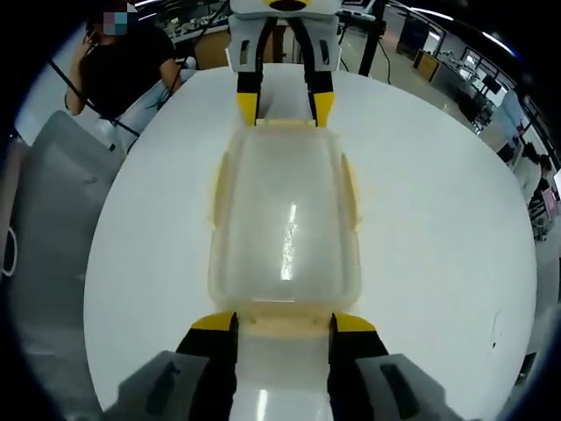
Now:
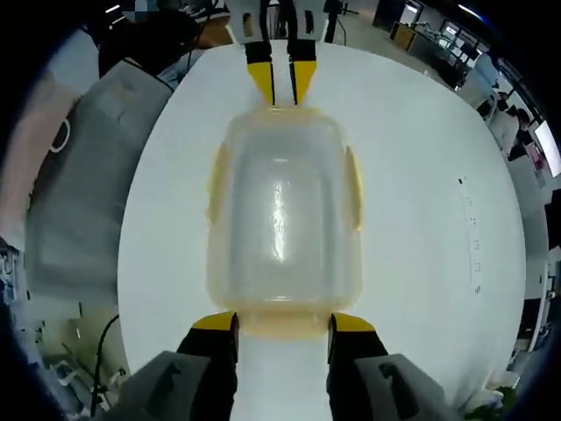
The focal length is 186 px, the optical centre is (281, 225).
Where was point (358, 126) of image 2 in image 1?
[412, 330]
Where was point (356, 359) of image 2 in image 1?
on the gripper
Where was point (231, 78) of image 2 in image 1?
[197, 157]
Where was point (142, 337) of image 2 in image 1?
out of view
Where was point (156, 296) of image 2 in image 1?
out of view
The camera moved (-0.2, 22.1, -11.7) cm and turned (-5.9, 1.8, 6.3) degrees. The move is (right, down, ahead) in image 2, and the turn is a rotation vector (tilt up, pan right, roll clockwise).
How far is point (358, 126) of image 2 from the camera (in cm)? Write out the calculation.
Same point in image 1: (412, 330)
Lens distortion: too large to triangulate
Depth by eye ≈ 24.2 cm
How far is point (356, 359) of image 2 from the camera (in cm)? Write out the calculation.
Same point in image 1: it moves with the camera, so can't triangulate
Depth by eye ≈ 5.7 cm
